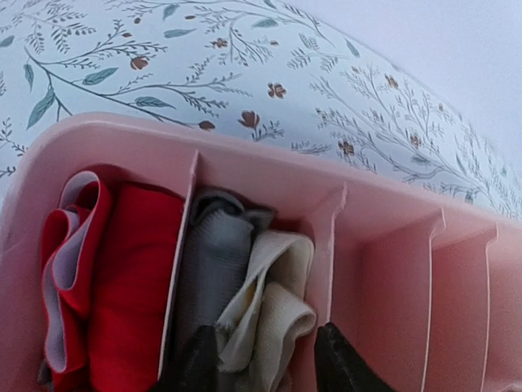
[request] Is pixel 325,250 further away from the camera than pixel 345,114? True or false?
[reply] False
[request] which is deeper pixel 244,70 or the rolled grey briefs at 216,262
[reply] Pixel 244,70 is further.
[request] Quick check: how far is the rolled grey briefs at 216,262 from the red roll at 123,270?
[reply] Roughly 3.9 centimetres in a straight line.
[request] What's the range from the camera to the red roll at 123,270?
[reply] Looks like 9.8 centimetres.
